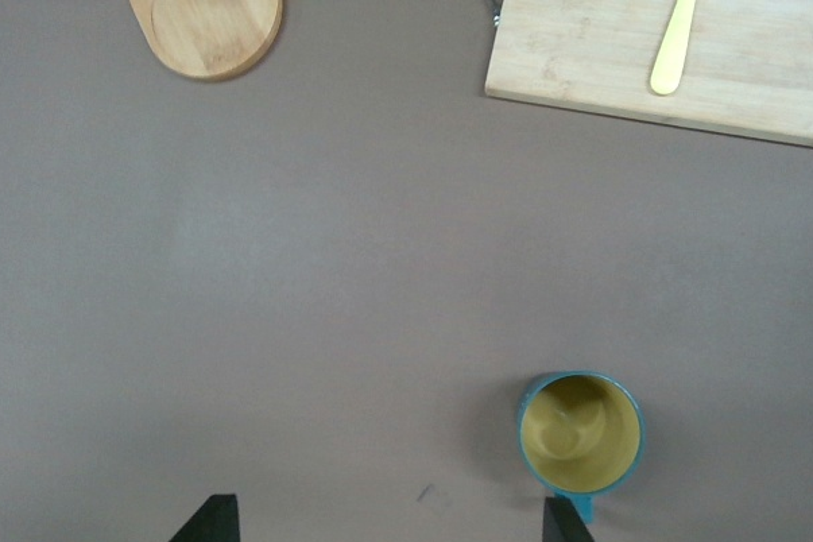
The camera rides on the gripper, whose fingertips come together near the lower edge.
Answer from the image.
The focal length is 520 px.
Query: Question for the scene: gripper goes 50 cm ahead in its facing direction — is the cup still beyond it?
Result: no
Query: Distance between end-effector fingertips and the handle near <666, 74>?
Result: 42.6 cm
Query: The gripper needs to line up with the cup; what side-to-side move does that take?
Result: right 13.9 cm
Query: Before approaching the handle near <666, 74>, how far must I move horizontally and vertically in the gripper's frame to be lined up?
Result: right 20.7 cm / up 24.6 cm
